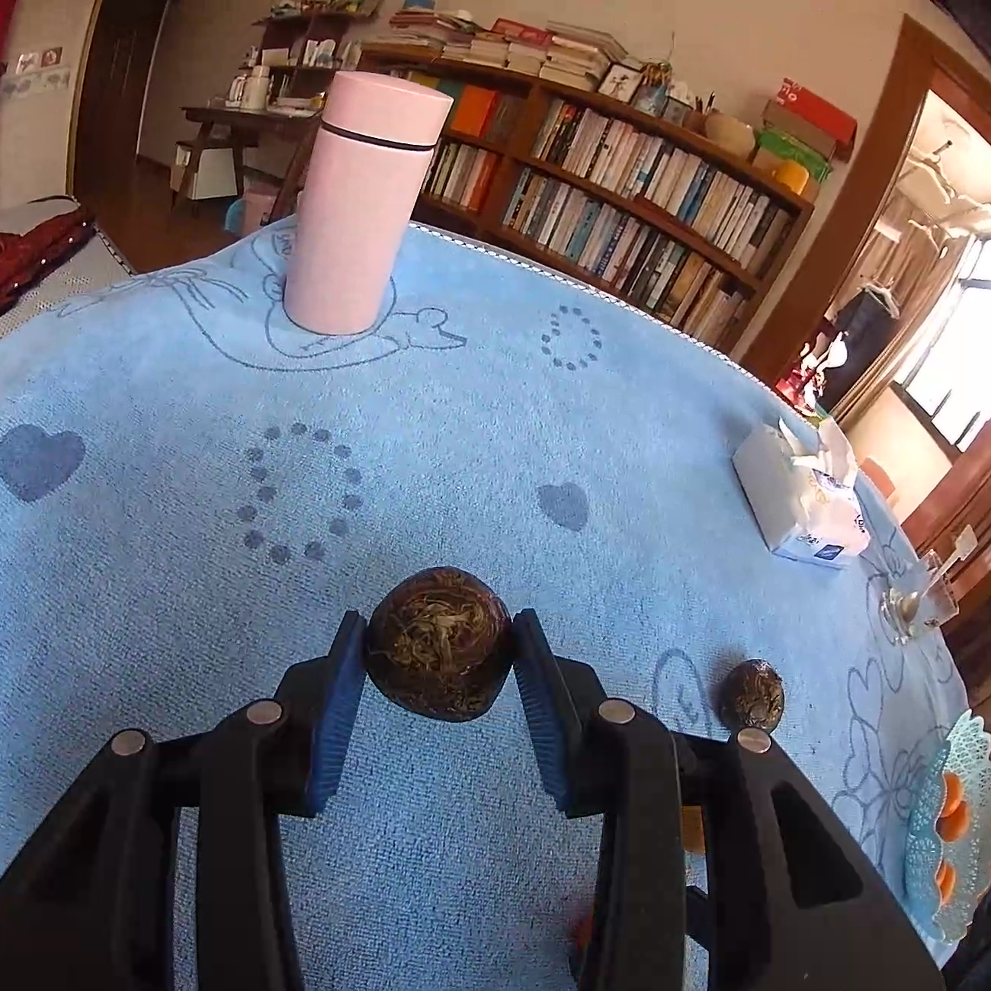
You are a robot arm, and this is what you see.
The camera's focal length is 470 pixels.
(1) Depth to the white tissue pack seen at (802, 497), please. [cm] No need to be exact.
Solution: 25
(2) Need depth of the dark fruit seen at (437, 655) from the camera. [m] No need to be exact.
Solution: 0.11
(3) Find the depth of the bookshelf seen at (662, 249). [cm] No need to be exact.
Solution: 102
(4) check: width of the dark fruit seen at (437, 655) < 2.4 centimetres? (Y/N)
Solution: N.
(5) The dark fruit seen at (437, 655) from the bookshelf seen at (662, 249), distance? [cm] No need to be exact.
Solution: 131
